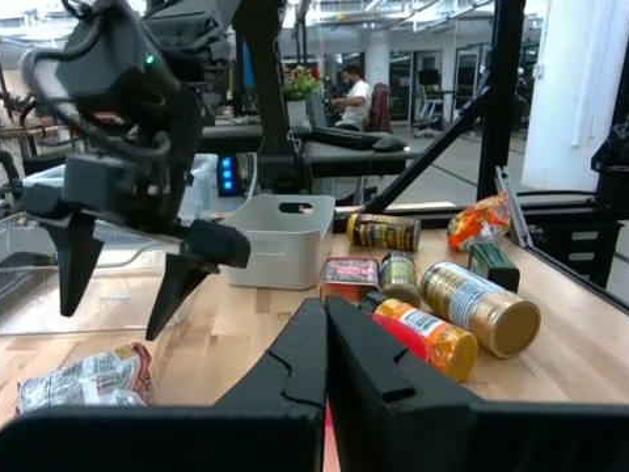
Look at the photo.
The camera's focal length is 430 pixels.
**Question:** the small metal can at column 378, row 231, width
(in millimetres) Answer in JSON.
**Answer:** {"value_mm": 51}

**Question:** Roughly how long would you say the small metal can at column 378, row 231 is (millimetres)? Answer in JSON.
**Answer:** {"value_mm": 109}

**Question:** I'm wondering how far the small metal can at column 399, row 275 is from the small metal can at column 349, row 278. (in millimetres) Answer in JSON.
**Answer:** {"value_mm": 59}

